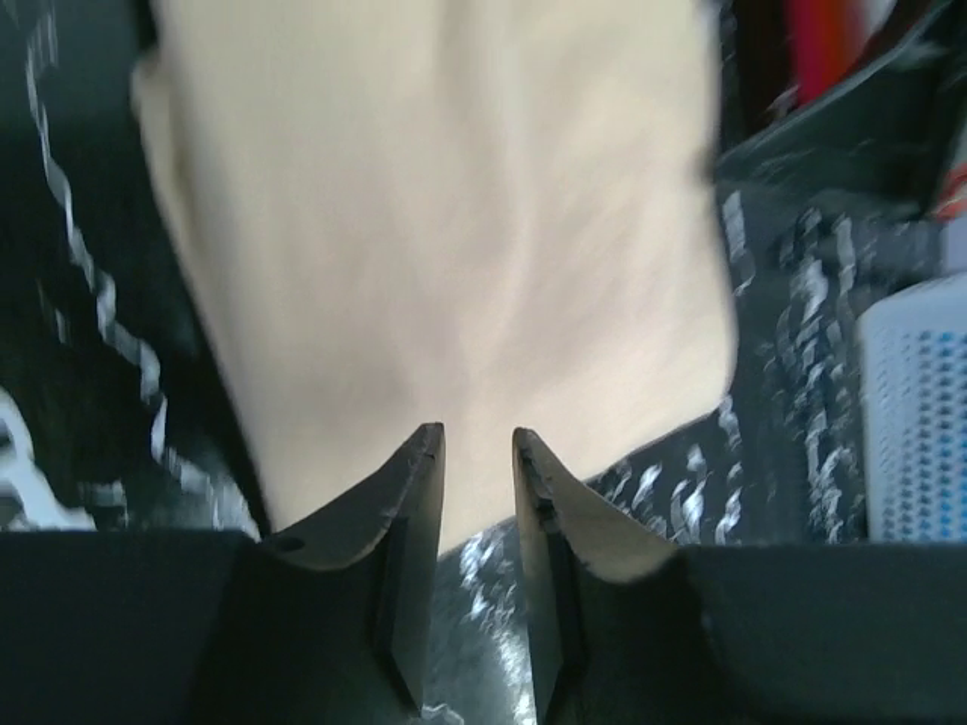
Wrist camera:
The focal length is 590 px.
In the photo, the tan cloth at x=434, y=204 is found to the left of the gripper.
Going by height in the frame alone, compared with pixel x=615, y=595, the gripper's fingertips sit higher.
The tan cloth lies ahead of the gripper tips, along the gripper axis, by 8.8 centimeters.
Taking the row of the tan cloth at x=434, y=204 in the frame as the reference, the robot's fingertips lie below it.
